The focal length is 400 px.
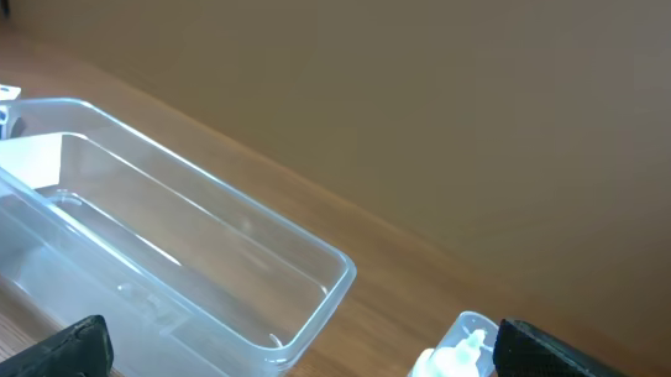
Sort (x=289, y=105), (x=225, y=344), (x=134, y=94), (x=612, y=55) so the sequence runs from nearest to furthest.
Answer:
(x=225, y=344) < (x=612, y=55) < (x=289, y=105) < (x=134, y=94)

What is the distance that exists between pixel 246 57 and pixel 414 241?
39.6 cm

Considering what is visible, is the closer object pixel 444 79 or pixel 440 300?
pixel 440 300

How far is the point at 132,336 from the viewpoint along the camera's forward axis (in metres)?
0.239

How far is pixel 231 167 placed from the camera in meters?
0.604

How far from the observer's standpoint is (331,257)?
30.9 cm

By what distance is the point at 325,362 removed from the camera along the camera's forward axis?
1.117ft

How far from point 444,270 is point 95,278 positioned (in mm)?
457

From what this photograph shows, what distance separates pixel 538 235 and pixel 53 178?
593 millimetres

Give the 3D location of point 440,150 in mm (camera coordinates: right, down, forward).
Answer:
(150, -55, 585)

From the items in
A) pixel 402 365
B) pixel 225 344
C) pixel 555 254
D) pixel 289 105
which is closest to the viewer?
pixel 225 344

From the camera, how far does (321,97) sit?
0.621 meters

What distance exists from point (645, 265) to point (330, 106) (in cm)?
47.8

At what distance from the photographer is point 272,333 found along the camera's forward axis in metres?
0.344

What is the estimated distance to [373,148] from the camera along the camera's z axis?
2.029 ft

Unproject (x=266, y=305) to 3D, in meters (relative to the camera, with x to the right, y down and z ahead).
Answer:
(-0.065, 0.109, 0.369)

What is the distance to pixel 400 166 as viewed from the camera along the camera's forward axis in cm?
61.2

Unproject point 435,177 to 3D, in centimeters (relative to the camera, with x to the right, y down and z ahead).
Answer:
(14.6, -1.6, 59.9)

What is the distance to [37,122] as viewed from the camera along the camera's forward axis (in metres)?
0.344

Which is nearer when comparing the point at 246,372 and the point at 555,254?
the point at 246,372

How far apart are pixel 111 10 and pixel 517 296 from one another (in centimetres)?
83.2

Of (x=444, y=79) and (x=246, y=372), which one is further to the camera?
(x=444, y=79)

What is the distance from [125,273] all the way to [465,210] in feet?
1.609
